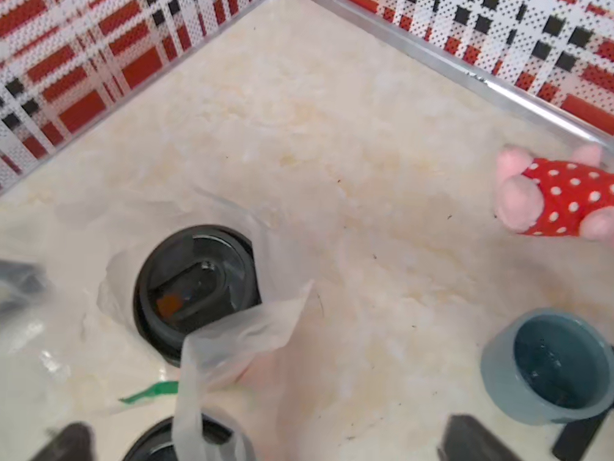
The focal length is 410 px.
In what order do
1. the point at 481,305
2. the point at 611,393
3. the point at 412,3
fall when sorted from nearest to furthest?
the point at 611,393 → the point at 481,305 → the point at 412,3

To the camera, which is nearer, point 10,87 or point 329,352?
point 329,352

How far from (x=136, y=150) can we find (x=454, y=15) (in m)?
0.47

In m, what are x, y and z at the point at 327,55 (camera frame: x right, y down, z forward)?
(0.027, -0.235, 0.595)

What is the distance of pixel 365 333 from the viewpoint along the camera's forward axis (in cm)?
41.8

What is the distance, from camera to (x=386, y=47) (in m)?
0.60

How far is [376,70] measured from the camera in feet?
1.90

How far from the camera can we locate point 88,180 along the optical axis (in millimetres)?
509

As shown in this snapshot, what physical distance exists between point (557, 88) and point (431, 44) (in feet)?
0.56

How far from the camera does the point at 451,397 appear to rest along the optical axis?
0.39 meters

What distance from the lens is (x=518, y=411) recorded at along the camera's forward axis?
1.173ft

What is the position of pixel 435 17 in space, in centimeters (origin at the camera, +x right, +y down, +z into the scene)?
(18.0, -28.4, 60.5)

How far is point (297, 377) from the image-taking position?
1.310ft

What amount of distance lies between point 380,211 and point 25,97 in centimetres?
48.9

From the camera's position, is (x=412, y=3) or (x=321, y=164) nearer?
(x=321, y=164)

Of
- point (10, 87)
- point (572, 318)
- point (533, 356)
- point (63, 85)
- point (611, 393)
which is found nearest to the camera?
point (611, 393)

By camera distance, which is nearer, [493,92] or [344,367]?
[344,367]

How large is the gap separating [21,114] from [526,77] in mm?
687

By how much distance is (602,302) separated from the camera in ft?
1.41

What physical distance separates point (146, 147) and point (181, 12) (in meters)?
0.24

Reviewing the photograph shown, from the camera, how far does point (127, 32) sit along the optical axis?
579mm

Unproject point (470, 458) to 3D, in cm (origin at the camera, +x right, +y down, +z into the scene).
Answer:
(3.3, 4.4, 9.0)

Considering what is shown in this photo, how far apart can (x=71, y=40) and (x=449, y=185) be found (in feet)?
1.71
